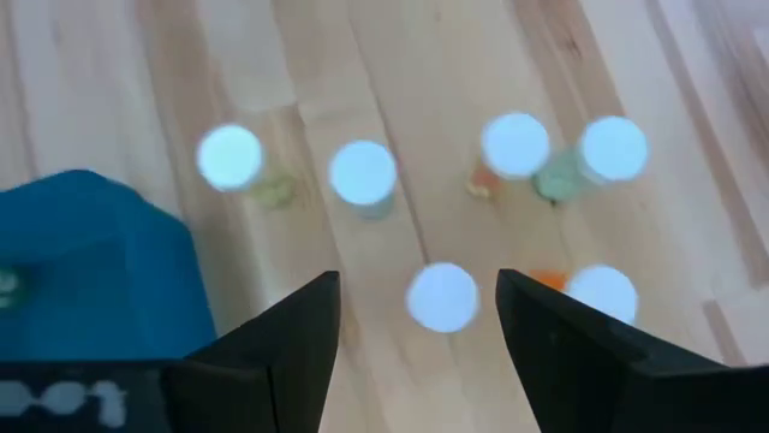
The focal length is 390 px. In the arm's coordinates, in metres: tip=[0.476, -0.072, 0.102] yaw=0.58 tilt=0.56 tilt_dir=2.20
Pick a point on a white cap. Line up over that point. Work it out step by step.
White cap: pixel (441, 295)
Going straight down, the gripper lands at: (417, 292)
Error right in the picture ~ 0.009 m
Error up in the picture ~ -0.001 m
Picture right, in the arm's axes = (cos(yaw), sin(yaw)) = (cos(0.58), sin(0.58)) = (0.836, 0.548)
Picture up, in the arm's axes = (-sin(yaw), cos(yaw)) = (-0.548, 0.836)
Move = error right * picture right + error up * picture up = 0.009 * (0.836, 0.548) + (-0.001) * (-0.548, 0.836) = (0.008, 0.004) m
Target = tip + move = (0.476, -0.072) + (0.008, 0.004) = (0.484, -0.068) m
Length of the move = sqrt(0.008**2 + 0.004**2) = 0.009 m
Lined up already (within 0.02 m)? 0.009 < 0.02, so yes
